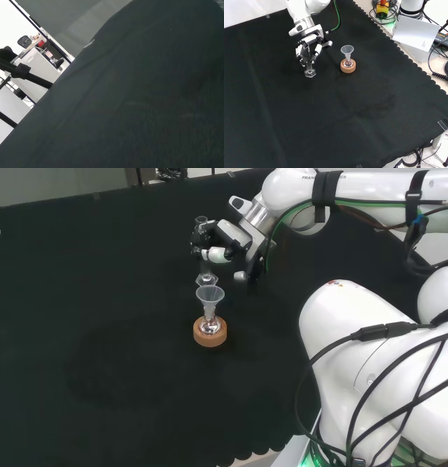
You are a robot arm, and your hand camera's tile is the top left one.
The distance between the lens and the spot at pixel (75, 103) is 430 millimetres.
The camera sees the spot at pixel (156, 17) at a depth of 492 millimetres.
The segment joining the spot at pixel (90, 53) and the spot at pixel (222, 123) has a length of 511 millimetres.
The spot at pixel (90, 53) lies at roughly 664 millimetres from the camera.
The spot at pixel (163, 151) lies at a distance from the spot at pixel (156, 17) of about 340 millimetres.
